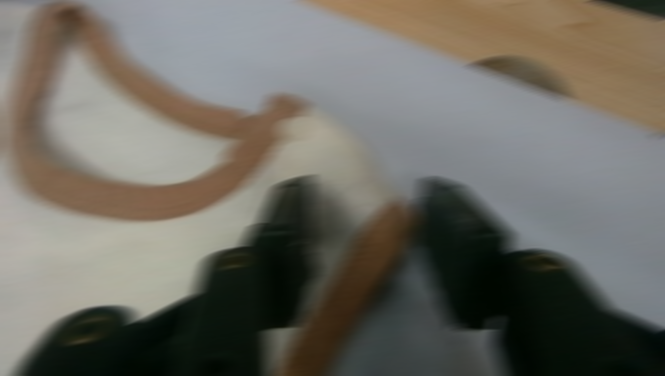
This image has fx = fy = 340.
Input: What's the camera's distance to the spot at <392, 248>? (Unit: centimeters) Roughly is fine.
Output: Approx. 10 centimetres
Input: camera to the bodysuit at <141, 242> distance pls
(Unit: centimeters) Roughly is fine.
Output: Approx. 11 centimetres
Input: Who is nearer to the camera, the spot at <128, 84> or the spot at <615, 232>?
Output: The spot at <615, 232>
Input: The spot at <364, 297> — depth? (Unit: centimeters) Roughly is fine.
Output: Approx. 10 centimetres
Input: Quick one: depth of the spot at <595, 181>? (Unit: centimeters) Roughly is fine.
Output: Approx. 12 centimetres
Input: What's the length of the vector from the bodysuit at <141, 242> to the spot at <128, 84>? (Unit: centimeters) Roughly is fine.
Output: Approx. 7 centimetres
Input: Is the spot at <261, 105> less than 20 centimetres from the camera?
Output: Yes
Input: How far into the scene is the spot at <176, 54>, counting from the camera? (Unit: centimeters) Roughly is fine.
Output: Approx. 14 centimetres
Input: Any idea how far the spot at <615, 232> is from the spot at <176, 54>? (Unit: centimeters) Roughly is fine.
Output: Approx. 18 centimetres
